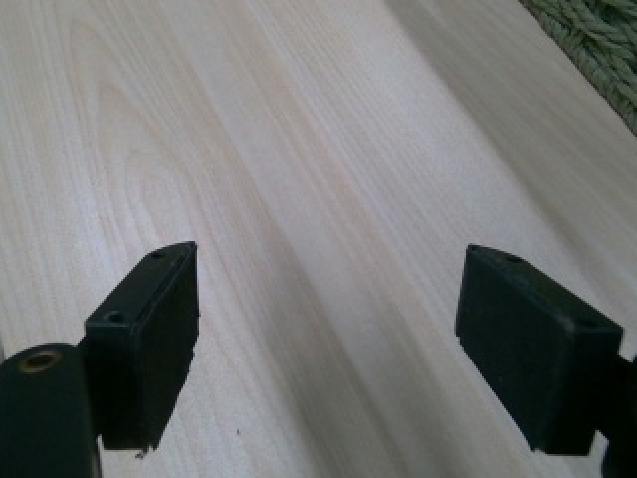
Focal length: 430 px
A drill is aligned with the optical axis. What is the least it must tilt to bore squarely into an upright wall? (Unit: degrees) 72°
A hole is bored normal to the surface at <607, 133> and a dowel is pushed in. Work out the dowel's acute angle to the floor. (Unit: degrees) 90°
